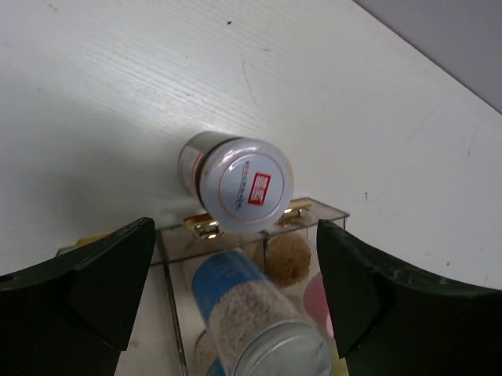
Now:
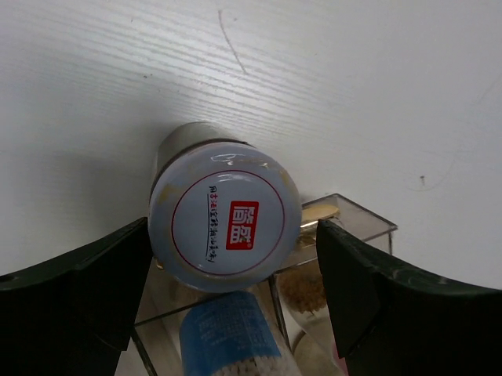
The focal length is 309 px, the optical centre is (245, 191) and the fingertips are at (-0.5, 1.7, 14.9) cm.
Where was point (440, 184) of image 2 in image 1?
[377, 200]
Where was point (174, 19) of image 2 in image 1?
[213, 60]
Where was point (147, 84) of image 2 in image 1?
[189, 100]
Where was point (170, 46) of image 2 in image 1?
[208, 77]
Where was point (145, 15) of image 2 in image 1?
[195, 55]
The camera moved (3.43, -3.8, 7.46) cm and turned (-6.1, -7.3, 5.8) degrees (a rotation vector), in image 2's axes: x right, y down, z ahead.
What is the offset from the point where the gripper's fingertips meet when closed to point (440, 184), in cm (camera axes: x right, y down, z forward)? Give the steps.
Same point in image 1: (377, 200)
Lens distortion: small
Without the rotation = (377, 200) rotated by (6.1, 7.3, -5.8) degrees = (426, 150)
Disparity in y = 150 - 184 = -34 px
Pixels from centre = 150 - 191 = -41 px
Depth = (focal length · move down - pixels from centre · move ahead) / disparity = (309 · (-3.8) - (-41) · 7.46) / (-34) = (-1174.2 - (-305.86)) / (-34) = -868.34 / (-34) = 25.5 cm
Right of the camera ≈ 16.3 cm
Down from the camera ≈ -0.5 cm
Offset = (right, down, depth) - fingertips = (16.3, -0.5, 25.5) - (-0.5, 1.7, 14.9) = (16.8, -2.2, 10.6) cm
Would the fingertips close on that exact spot? no
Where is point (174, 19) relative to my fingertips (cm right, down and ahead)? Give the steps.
Same point in image 1: (213, 60)
Lens distortion: small
Without the rotation = (213, 60) rotated by (6.1, 7.3, -5.8) degrees = (236, 23)
Disparity in x = 236 - 174 = 62 px
Pixels from centre = 236 - 245 = -9 px
Depth = (focal length · move right - pixels from centre · move ahead) / disparity = (309 · 3.43 - (-9) · 7.46) / 62 = (1059.87 - (-67.14)) / 62 = 1127.01 / 62 = 18.2 cm
Right of the camera ≈ -4.2 cm
Down from the camera ≈ -10.3 cm
Offset = (right, down, depth) - fingertips = (-4.2, -10.3, 18.2) - (-0.5, 1.7, 14.9) = (-3.7, -12.0, 3.3) cm
Would the fingertips close on that exact spot? no
